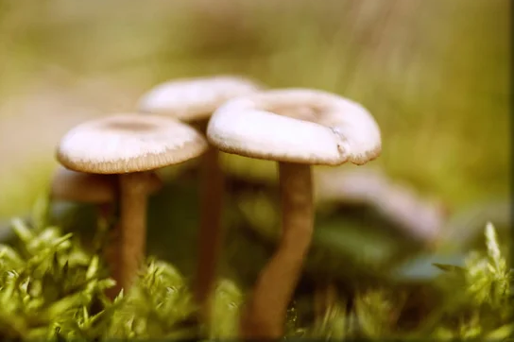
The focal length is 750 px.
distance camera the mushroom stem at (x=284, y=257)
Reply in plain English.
Estimated at 15.4 cm.
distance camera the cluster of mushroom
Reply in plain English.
Estimated at 15.0 cm.
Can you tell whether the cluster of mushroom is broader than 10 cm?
no
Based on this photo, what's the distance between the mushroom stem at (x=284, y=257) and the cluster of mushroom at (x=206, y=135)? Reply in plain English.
3.0 cm
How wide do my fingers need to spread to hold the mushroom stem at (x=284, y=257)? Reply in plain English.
Close to 0.6 cm.
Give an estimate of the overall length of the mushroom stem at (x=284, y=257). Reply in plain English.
3.6 cm end to end.
